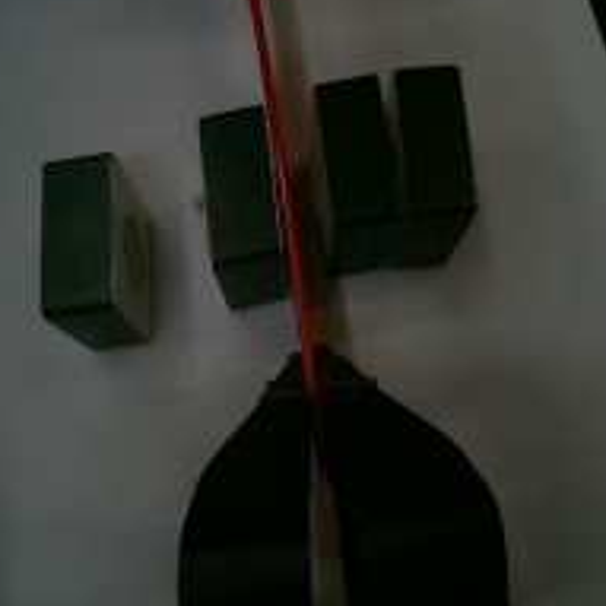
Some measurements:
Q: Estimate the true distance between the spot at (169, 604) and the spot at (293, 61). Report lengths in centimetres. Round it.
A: 14
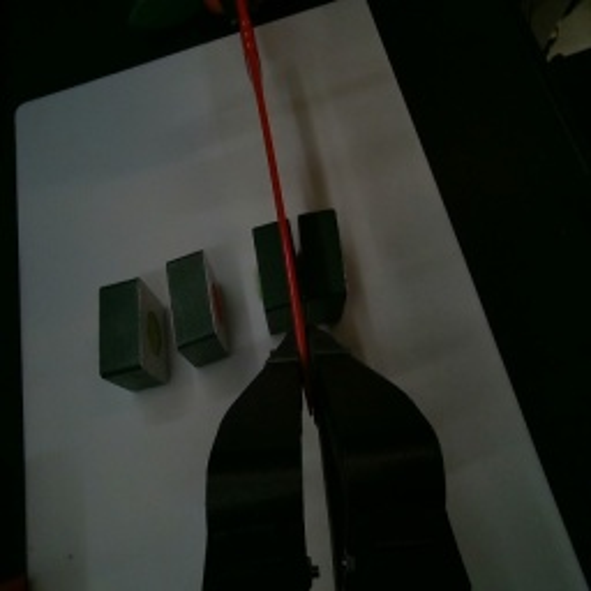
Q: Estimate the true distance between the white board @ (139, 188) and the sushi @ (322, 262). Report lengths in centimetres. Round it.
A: 13
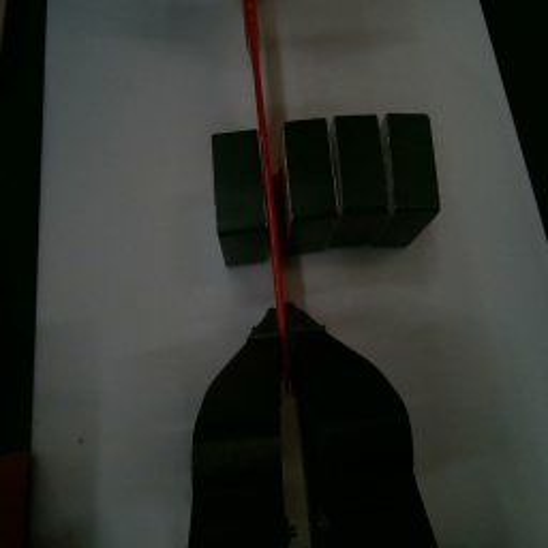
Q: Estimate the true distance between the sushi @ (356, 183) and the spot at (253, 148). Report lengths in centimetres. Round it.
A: 4
